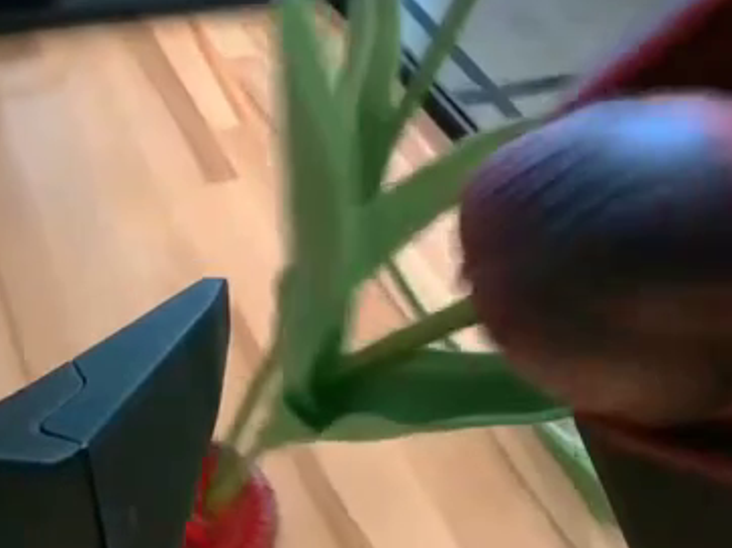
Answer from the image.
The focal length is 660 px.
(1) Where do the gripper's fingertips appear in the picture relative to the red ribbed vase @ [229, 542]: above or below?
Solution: Above
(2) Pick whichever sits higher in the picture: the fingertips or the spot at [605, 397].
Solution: The fingertips
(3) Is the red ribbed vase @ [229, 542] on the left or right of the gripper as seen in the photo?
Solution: Left
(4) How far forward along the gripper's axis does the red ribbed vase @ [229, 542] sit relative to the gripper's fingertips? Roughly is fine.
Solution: Approximately 6 centimeters
